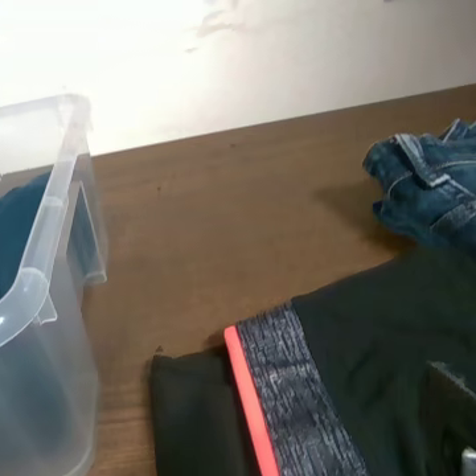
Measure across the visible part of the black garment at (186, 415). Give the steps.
True size ≈ 4.8 cm
Opposite edges: (153, 419), (241, 411)
Size in pixels = √((241 − 153)² + (419 − 411)²) = 88 px
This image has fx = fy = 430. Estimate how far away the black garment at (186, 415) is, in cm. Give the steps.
Distance = focal length × true size ÷ size in pixels = 430 × 4.8 ÷ 88 = 23.5 cm
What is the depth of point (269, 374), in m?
0.234
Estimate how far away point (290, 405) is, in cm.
21.7
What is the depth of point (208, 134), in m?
0.598
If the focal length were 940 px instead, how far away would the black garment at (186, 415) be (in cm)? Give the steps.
Distance = focal length × true size ÷ size in pixels = 940 × 4.8 ÷ 88 = 51.3 cm
